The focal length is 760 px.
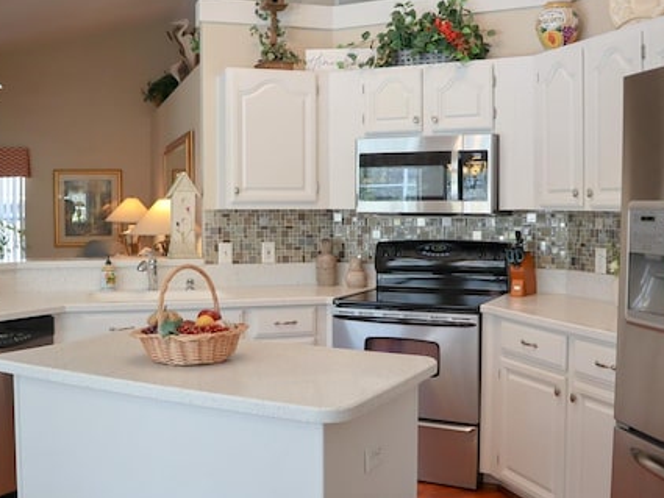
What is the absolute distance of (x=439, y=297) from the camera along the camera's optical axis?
3.84m

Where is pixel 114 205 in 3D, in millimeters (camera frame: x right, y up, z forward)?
(-2451, 494, 8453)

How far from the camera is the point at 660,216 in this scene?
225 centimetres

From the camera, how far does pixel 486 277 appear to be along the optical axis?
155 inches

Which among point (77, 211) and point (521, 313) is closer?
point (521, 313)

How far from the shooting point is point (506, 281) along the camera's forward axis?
3902 mm

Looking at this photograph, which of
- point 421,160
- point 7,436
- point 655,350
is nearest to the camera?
point 655,350

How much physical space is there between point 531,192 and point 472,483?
139cm

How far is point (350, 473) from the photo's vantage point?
5.89 feet

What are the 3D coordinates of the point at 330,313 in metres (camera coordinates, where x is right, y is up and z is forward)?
(-0.01, -0.32, 3.84)

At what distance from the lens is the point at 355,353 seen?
7.48 ft

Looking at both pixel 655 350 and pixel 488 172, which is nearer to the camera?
pixel 655 350

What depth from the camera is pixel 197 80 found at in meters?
5.18

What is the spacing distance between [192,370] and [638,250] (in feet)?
4.54

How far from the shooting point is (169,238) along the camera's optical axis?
15.5ft

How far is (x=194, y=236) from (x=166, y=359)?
243cm

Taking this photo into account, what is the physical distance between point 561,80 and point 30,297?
2.75 metres

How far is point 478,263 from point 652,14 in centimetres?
145

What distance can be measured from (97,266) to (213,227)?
67 cm

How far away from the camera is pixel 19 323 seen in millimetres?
3298

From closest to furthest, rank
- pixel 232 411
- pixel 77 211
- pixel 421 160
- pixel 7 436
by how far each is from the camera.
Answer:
pixel 232 411
pixel 7 436
pixel 421 160
pixel 77 211

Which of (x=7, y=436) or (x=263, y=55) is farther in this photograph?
(x=263, y=55)

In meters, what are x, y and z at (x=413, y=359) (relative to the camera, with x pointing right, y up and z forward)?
(0.23, -0.32, 2.19)
